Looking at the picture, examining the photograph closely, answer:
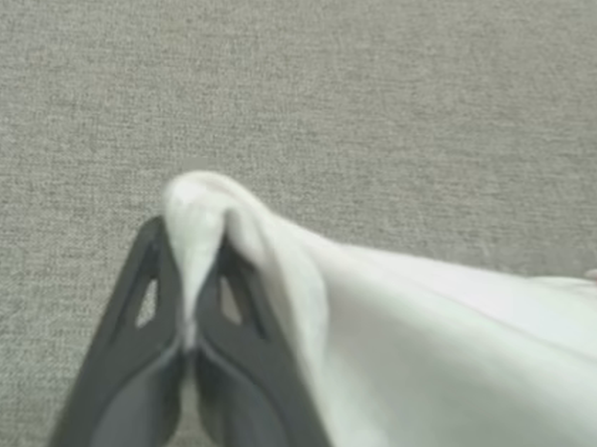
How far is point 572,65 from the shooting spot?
0.267 metres

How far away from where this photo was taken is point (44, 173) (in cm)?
18.2

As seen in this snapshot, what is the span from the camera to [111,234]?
176mm

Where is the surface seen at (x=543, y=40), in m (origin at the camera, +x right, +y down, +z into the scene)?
(0.089, -0.068, 0.274)

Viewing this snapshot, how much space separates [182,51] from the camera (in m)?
0.225

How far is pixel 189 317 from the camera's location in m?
0.083

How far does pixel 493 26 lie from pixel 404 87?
0.059 m

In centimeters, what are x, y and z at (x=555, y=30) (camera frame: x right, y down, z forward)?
(9.5, -7.4, 28.1)

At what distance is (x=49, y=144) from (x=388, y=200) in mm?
98

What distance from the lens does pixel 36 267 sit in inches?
6.49

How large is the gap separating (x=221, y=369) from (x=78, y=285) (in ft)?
0.323

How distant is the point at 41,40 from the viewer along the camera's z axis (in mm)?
214

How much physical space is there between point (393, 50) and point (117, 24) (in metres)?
0.097

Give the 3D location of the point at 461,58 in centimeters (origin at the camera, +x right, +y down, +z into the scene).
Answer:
(5.6, -5.8, 25.5)

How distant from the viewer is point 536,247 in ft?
0.683

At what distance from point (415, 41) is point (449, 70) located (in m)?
0.017

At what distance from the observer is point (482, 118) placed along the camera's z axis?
9.31 inches
